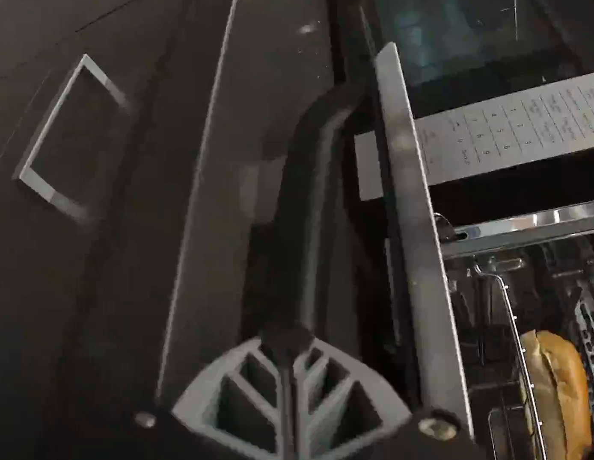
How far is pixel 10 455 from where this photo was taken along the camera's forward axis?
13.1 cm

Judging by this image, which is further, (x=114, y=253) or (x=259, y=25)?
(x=259, y=25)

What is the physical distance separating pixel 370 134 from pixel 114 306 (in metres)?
0.329

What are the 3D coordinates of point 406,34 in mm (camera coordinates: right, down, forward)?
(130, -231, 475)

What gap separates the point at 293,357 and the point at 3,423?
0.413ft

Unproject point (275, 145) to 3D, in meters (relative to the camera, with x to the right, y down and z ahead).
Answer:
(-0.012, -0.048, 0.234)

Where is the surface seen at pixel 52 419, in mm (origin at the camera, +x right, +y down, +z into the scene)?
(-83, 65, 131)

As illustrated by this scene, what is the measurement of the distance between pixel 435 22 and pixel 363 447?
1.669ft

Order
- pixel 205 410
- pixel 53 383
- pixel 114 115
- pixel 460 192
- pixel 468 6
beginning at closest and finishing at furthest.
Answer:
pixel 205 410
pixel 53 383
pixel 114 115
pixel 460 192
pixel 468 6

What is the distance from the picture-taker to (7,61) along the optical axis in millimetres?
437

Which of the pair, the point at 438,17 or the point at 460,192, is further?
the point at 438,17

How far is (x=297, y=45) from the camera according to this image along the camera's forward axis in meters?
0.346

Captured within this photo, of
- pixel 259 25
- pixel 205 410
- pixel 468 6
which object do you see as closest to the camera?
pixel 205 410

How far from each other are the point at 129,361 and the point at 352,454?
0.081m

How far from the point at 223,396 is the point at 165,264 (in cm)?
6.1

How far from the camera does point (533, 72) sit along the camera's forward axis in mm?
373

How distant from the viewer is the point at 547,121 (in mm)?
341

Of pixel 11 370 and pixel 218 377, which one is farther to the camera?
pixel 11 370

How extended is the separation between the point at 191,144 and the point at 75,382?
9.9 centimetres

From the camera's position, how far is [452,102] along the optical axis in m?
0.393

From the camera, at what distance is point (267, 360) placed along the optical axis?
0.096 metres

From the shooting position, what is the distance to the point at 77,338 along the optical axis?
0.145m

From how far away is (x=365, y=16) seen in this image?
529 mm
